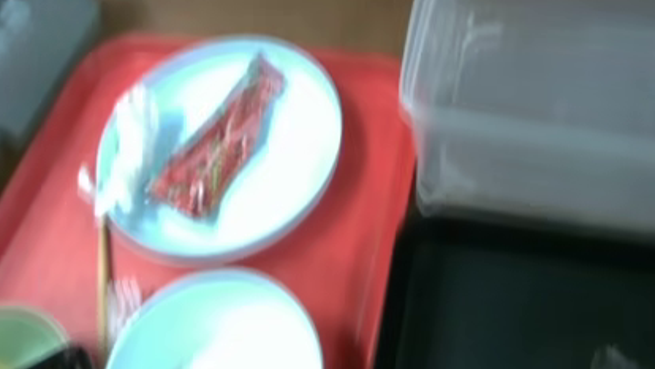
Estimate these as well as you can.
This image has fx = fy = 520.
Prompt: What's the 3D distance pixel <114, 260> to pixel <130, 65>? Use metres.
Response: 0.183 metres.

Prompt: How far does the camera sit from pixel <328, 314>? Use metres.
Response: 0.324 metres.

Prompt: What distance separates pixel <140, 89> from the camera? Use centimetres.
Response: 40.6 centimetres.

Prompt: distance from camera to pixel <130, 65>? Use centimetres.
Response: 45.5 centimetres.

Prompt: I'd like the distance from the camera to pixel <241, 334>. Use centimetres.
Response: 30.7 centimetres.

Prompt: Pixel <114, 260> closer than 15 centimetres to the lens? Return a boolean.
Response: False

